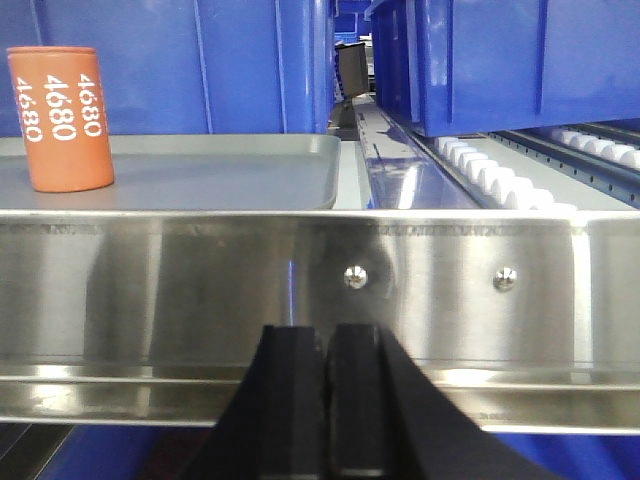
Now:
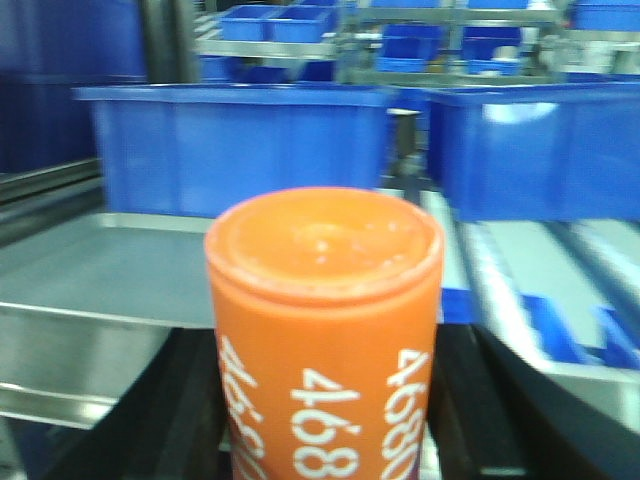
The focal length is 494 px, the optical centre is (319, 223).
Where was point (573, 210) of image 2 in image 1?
[558, 112]
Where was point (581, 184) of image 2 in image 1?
[566, 77]
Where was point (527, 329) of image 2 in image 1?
[555, 213]
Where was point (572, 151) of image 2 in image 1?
[555, 36]
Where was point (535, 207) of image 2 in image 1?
[513, 113]
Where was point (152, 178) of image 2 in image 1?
hidden
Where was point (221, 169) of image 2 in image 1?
[117, 66]
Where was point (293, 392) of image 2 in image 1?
moved
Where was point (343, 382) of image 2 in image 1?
moved
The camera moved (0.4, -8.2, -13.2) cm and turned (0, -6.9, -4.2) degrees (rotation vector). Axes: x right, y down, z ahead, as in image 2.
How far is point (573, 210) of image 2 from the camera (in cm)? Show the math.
Match in image 1: (558, 112)
Lens distortion: small
With the camera's turn undone = (558, 112) rotated by (0, 6.9, 4.2) degrees = (645, 125)
Parallax in y = 125 − 210 = -85 px
Pixels from centre = 125 − 223 = -98 px
Depth = (focal length × move down − pixels from centre × move ahead) / parallax = (494 × (-8.2) − (-98) × (-13.2)) / (-85) = (-4050.8 − 1293.6) / (-85) = -5344.4 / (-85) = 62.9 cm
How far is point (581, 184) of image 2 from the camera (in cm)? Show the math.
Match in image 1: (566, 77)
Lens distortion: small
With the camera's turn undone = (566, 77) rotated by (0, 6.9, 4.2) degrees = (657, 88)
Parallax in y = 88 − 184 = -96 px
Pixels from centre = 88 − 223 = -135 px
Depth = (focal length × move down − pixels from centre × move ahead) / parallax = (494 × (-8.2) − (-135) × (-13.2)) / (-96) = (-4050.8 − 1782) / (-96) = -5832.8 / (-96) = 60.8 cm
